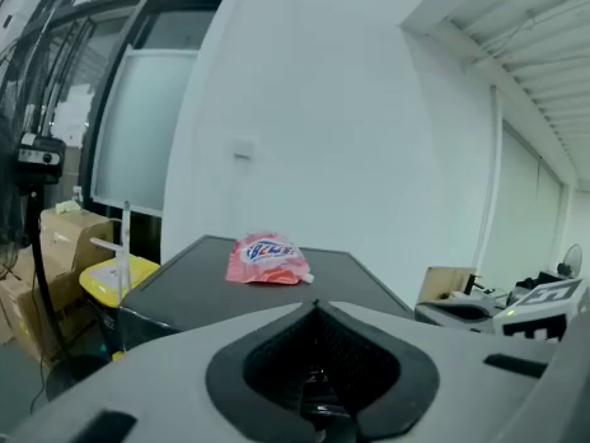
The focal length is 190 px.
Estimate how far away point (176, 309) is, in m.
0.27
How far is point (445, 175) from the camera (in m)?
1.17
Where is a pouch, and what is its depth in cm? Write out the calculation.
Position in the image: (268, 257)
Endpoints: (228, 256), (306, 259)
Span in pixels = √((306 − 228)² + (259 − 256)²) = 78 px
Actual span ≈ 21.4 cm
Depth = focal length × actual span ÷ span in pixels = 190 × 21.4 ÷ 78 = 52.1 cm
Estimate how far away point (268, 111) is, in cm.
91.9
